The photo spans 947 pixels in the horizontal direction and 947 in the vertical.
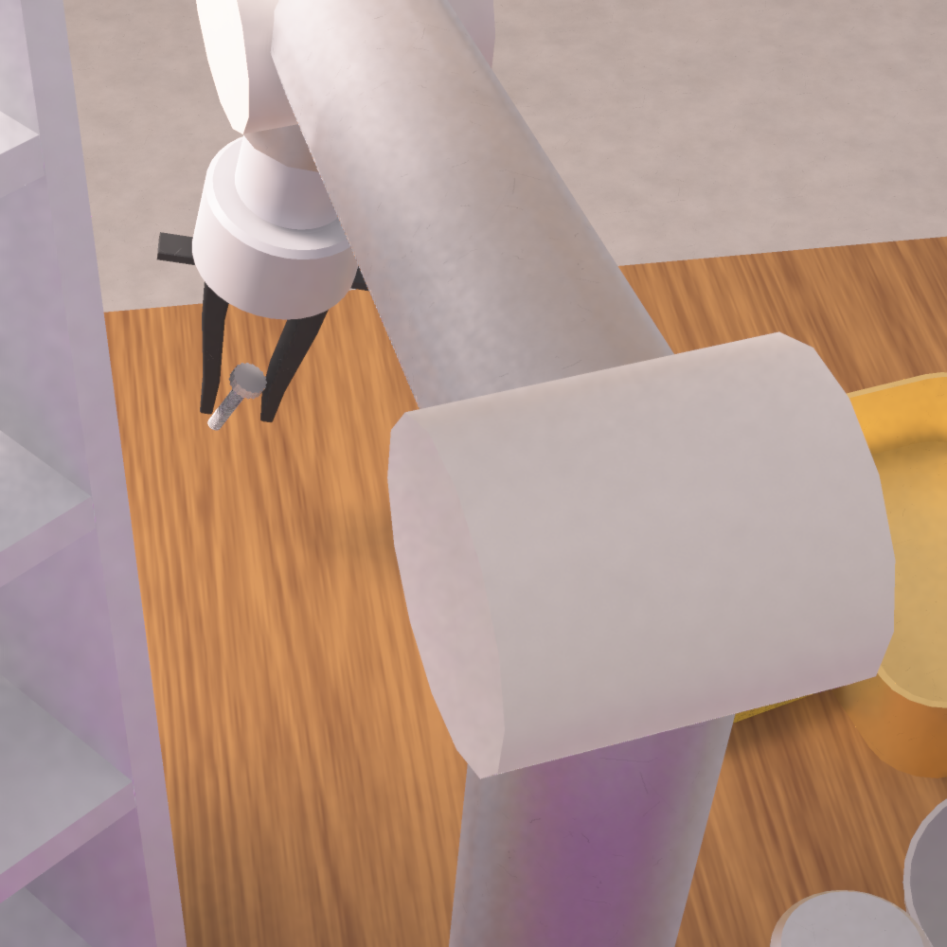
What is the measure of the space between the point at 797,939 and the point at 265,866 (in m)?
0.30

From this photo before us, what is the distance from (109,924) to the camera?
106.5 cm

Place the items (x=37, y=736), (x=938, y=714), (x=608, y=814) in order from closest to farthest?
(x=608, y=814) < (x=37, y=736) < (x=938, y=714)

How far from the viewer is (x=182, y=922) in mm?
1042

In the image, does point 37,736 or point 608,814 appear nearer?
point 608,814

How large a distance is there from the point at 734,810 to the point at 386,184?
491mm

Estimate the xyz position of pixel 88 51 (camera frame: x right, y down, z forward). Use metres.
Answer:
(-0.497, -0.545, 3.058)

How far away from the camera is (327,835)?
1165 millimetres

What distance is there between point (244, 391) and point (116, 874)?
0.989ft

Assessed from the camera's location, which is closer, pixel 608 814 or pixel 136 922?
pixel 608 814

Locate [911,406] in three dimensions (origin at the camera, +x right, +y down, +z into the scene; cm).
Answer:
(25.2, -3.8, 136.3)

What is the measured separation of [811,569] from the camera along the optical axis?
0.60m

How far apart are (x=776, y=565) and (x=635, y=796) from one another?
10.2 cm

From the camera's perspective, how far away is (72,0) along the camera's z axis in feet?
10.36

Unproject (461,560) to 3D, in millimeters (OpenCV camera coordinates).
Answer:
(-3, 22, 601)

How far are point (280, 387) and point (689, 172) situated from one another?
5.531 feet

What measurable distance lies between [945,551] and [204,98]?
1838mm

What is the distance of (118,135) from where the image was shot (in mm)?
2909

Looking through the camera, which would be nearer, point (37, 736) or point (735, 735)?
point (37, 736)

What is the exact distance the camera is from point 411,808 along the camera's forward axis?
3.866ft

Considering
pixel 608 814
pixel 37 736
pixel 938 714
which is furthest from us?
pixel 938 714

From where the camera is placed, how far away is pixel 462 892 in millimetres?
774

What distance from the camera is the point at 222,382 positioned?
56.42 inches
